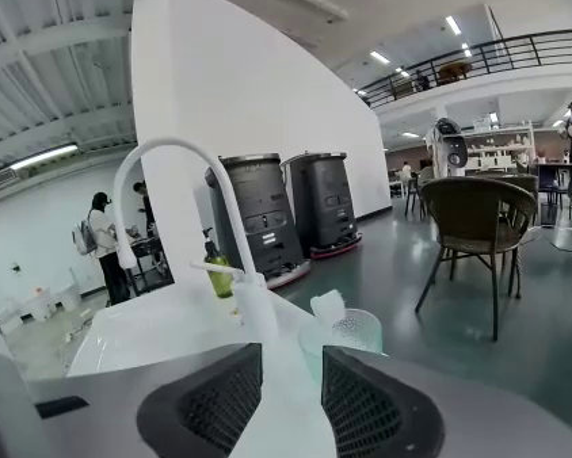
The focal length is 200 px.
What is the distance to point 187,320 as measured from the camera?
0.46 metres

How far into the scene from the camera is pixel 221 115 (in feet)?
6.22

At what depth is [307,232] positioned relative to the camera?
6.724ft

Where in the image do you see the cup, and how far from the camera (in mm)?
(362,331), 175 mm

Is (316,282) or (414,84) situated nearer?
(316,282)

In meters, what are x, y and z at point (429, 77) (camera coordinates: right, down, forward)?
(3.646, -4.021, 4.051)

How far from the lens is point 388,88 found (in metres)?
5.06

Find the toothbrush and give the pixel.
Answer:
(327, 304)

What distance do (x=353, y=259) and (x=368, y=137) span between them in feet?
8.65

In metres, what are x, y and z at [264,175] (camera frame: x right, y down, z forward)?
(-0.156, -0.400, 1.507)

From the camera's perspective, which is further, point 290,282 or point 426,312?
point 290,282

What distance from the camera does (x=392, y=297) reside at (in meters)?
1.09

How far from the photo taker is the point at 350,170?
3.05 m

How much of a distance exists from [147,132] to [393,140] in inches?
281.36

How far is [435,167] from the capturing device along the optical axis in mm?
2244

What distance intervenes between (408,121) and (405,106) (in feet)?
1.82

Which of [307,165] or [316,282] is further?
[307,165]

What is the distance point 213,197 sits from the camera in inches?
57.67

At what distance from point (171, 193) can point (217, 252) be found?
28.86 inches
